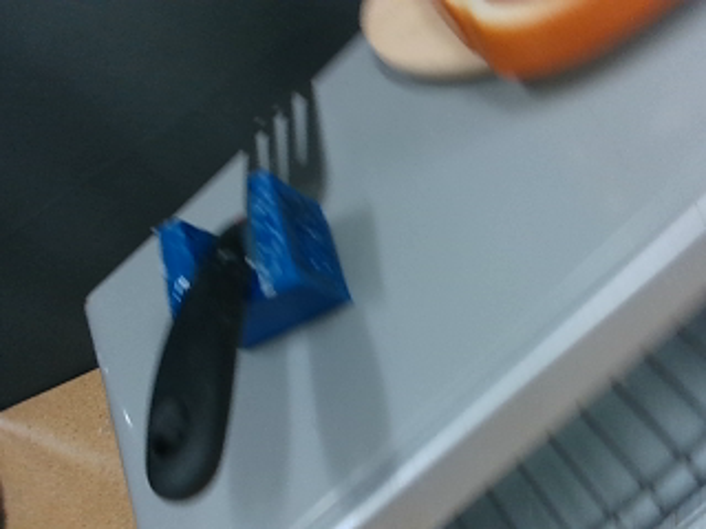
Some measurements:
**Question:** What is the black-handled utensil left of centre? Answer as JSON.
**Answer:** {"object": "fork"}

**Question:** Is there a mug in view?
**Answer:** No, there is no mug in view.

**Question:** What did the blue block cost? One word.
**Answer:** Unknown

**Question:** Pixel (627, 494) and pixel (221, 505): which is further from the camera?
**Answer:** pixel (627, 494)

